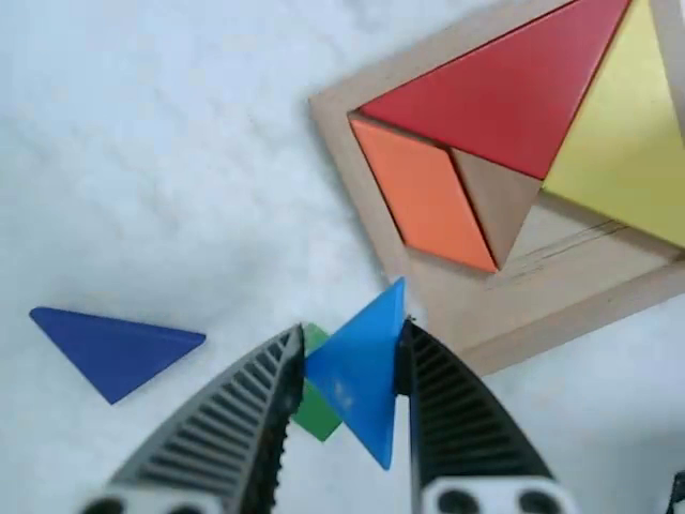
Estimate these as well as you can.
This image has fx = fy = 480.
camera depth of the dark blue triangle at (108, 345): 18.5 centimeters
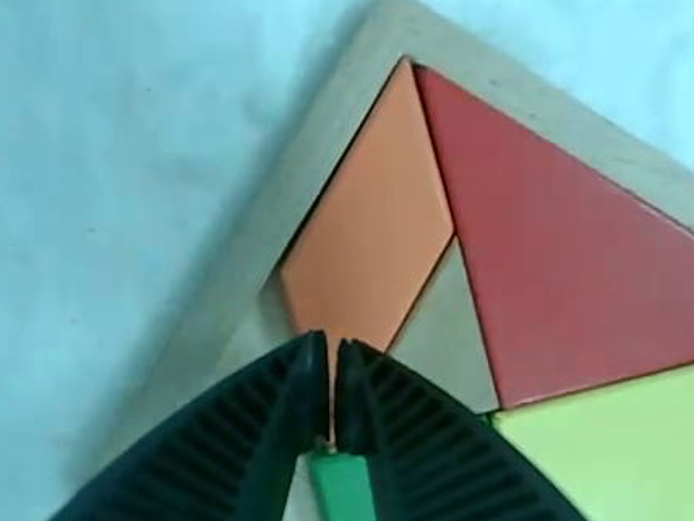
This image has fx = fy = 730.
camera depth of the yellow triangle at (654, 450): 14.1 centimeters
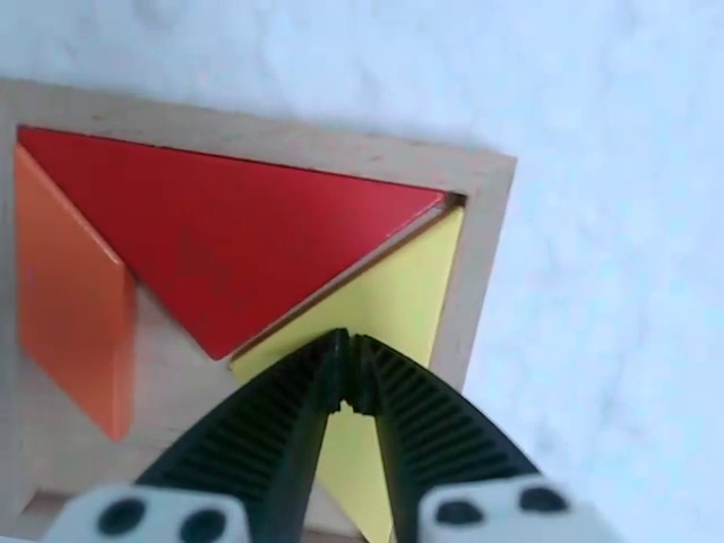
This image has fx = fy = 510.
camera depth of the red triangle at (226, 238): 11.3 centimeters
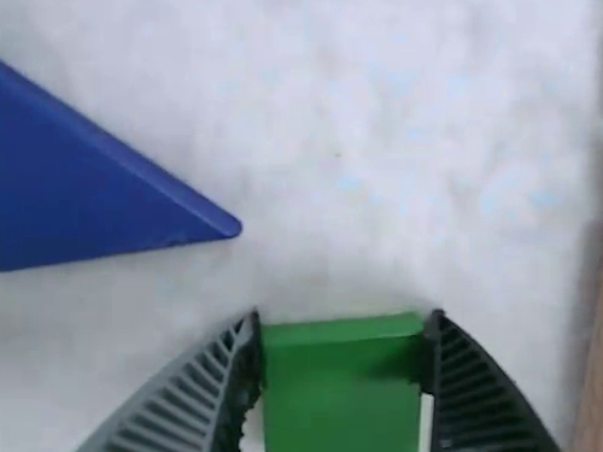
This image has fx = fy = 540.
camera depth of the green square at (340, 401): 11.4 centimeters
